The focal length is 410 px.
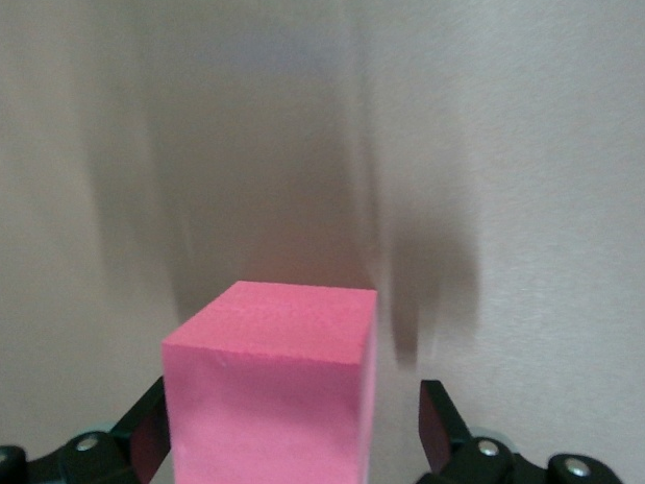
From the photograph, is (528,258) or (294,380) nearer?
(294,380)

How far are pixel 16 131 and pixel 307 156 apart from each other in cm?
13.4

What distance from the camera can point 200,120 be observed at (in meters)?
0.163

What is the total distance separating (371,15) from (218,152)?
0.253 ft

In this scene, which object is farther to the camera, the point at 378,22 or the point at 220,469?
the point at 378,22

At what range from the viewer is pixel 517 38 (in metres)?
0.135

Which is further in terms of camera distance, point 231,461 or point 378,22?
point 378,22

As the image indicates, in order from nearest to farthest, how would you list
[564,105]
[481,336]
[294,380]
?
[294,380] → [564,105] → [481,336]

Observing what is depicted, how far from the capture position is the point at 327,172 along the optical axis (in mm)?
157

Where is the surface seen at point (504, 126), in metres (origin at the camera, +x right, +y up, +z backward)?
(0.064, 0.041, -0.141)

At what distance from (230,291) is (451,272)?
8.7 centimetres

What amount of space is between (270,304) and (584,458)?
101 millimetres

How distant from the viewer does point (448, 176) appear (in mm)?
149

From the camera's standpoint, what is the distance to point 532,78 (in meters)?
0.136

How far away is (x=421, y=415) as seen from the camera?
0.144 m

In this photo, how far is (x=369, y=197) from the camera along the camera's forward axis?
0.156 metres

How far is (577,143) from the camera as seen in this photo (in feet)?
0.452

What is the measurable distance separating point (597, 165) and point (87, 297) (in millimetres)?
221

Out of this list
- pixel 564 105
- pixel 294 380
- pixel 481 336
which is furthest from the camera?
pixel 481 336

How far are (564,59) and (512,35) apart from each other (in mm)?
19

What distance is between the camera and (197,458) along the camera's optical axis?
4.75 inches

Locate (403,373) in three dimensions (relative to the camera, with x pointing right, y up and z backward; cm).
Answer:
(3.4, -5.5, -16.8)

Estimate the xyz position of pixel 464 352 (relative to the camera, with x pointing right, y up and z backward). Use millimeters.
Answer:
(57, -44, -161)
